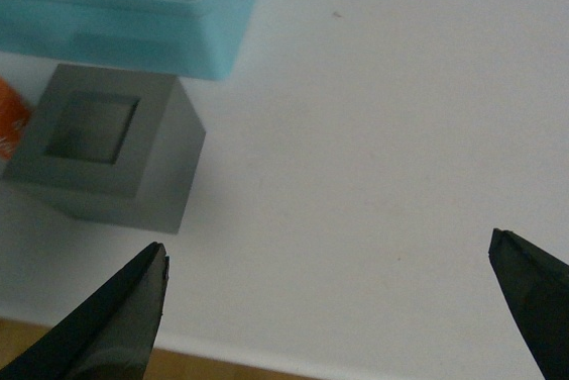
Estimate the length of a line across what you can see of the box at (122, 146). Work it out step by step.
Physical size ≈ 11.9 cm
Edges: (30, 121), (196, 166)
Size in pixels = √((196 − 30)² + (166 − 121)²) = 172 px
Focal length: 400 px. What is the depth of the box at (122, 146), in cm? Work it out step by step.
Distance from the camera = focal length × physical size ÷ size in pixels = 400 × 11.9 ÷ 172 = 27.7 cm
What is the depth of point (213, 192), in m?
0.324
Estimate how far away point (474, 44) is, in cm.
37.1
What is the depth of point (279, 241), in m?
0.303
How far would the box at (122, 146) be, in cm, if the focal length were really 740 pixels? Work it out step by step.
Distance from the camera = focal length × physical size ÷ size in pixels = 740 × 11.9 ÷ 172 = 51.2 cm
